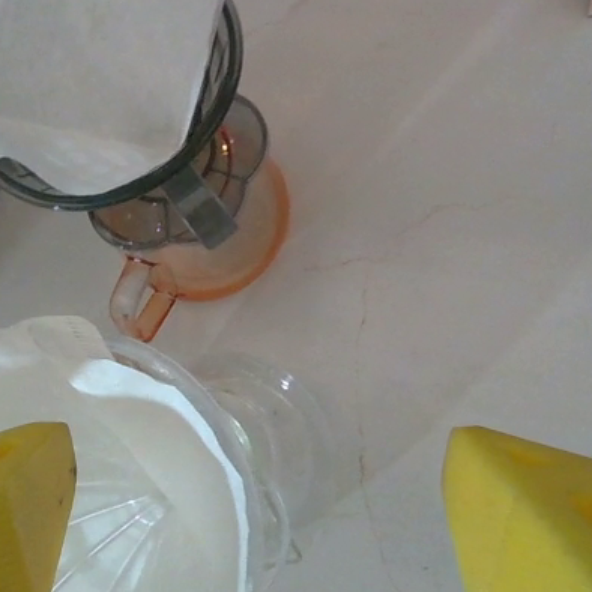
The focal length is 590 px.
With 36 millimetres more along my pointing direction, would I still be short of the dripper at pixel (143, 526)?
yes
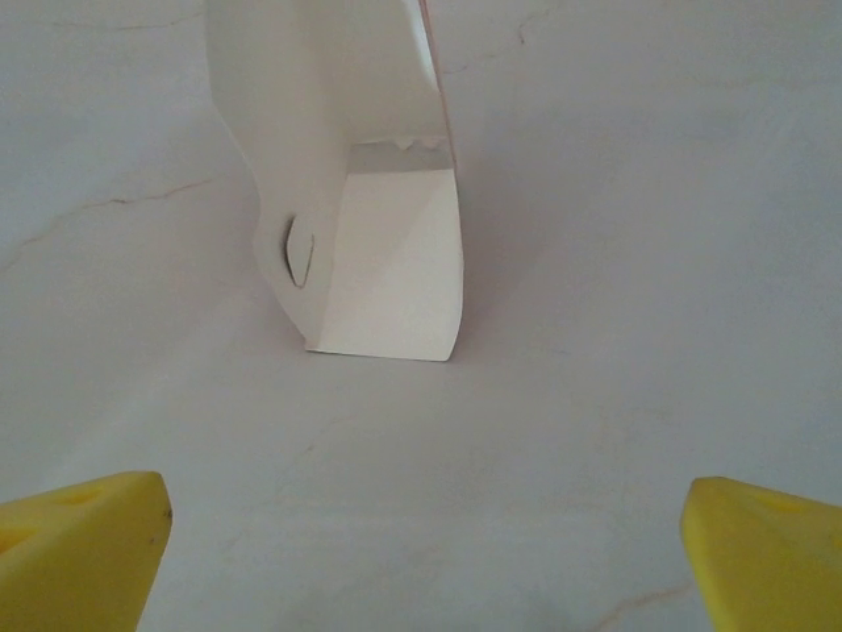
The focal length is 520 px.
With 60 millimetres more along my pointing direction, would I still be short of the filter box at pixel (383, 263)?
yes
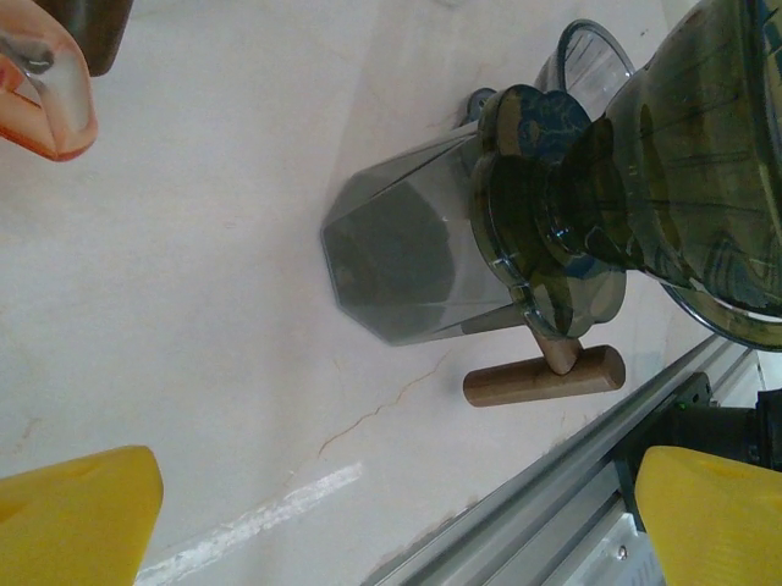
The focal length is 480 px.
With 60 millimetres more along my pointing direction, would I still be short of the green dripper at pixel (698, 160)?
no
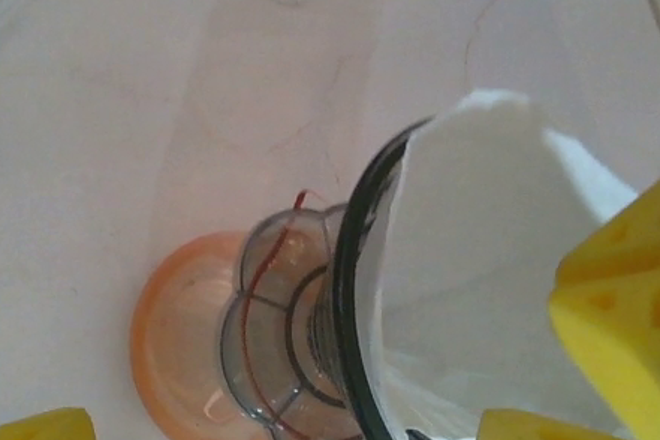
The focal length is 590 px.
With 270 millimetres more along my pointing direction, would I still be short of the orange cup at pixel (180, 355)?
no
